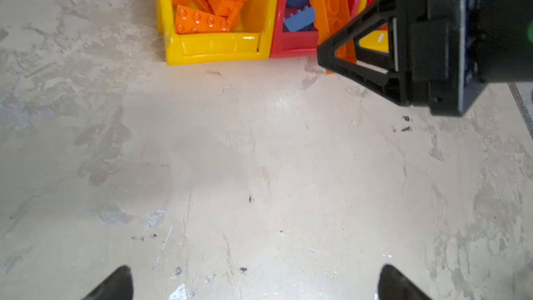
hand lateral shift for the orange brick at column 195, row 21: 0.065 meters left
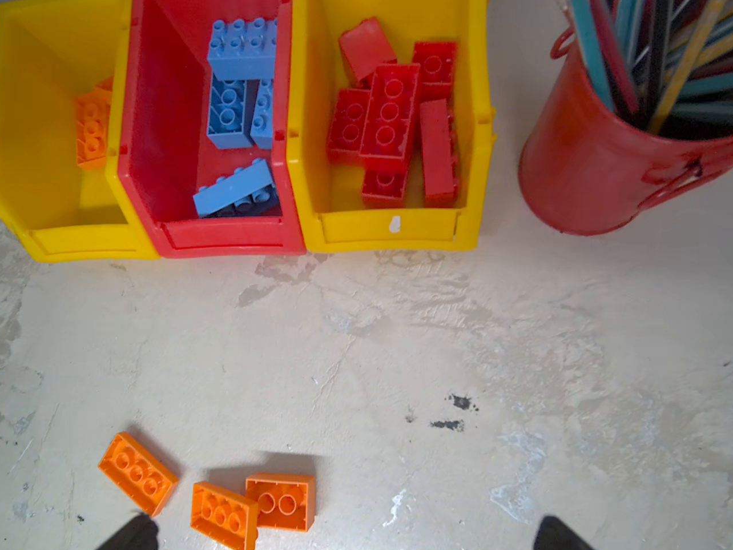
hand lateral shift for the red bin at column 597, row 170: 0.138 meters right
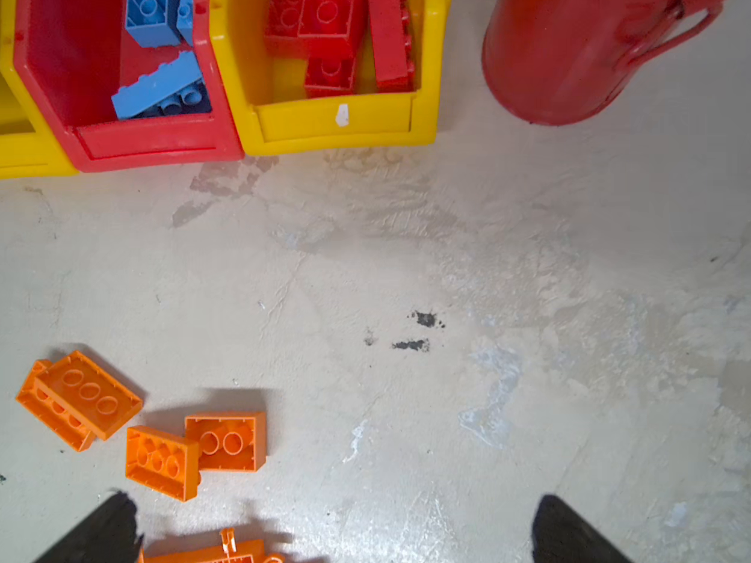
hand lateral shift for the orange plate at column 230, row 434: 0.064 meters left
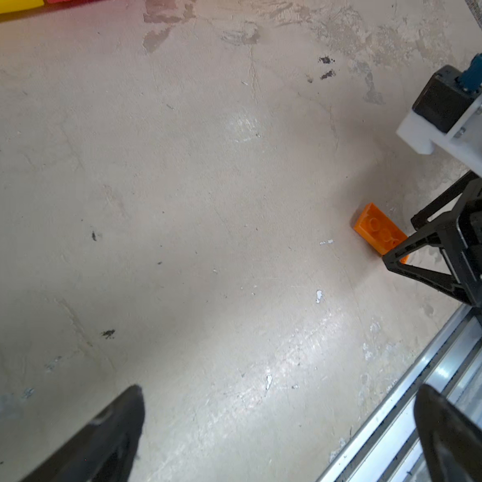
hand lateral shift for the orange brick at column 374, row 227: 0.102 meters right
